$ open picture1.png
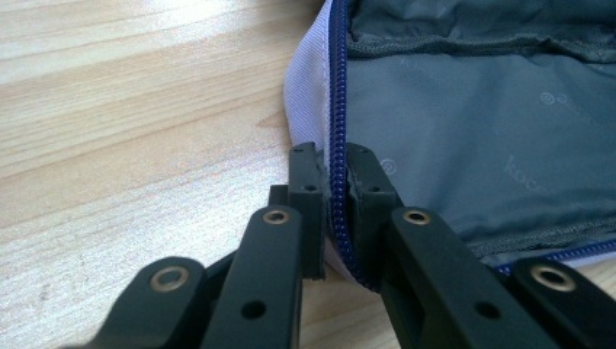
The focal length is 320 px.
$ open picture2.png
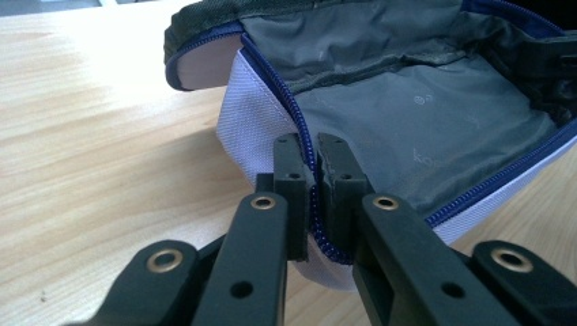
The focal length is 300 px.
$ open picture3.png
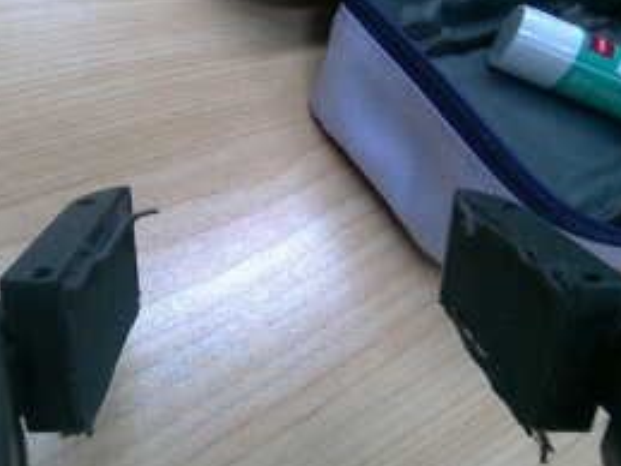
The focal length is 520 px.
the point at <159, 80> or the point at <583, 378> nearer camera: point at <583, 378>
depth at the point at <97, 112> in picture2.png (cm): 25
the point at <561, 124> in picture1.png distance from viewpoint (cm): 14
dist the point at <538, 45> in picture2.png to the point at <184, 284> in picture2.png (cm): 24
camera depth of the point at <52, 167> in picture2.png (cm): 21
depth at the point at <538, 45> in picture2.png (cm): 18
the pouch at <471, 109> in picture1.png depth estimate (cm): 13
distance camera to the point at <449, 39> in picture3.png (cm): 22
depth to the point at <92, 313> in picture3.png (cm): 8
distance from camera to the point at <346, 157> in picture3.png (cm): 18
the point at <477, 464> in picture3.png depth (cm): 14
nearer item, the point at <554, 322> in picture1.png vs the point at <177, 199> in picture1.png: point at <554, 322> in picture1.png
